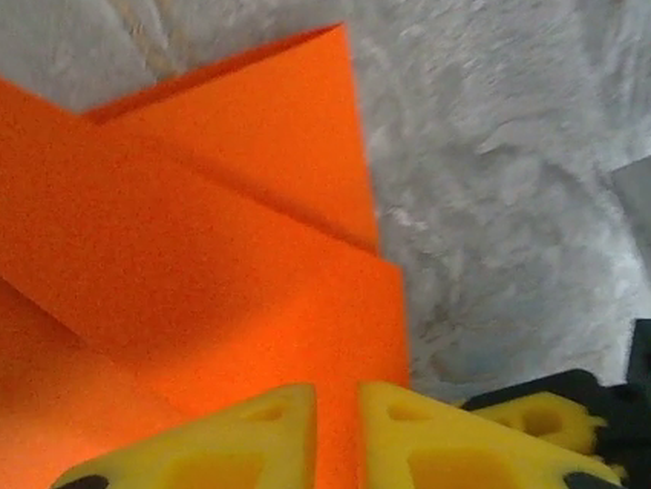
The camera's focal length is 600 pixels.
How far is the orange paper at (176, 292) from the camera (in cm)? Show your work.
Real size ~ 3.5 cm
Opposite edges: (124, 365), (244, 197)
Size in the image = sqrt((244 - 124)**2 + (365 - 197)**2) = 206 px
Depth = focal length * real size / size in the image = 600 * 3.5 / 206 = 10.2 cm
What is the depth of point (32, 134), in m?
0.082
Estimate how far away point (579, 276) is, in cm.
23.5
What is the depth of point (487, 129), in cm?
16.9
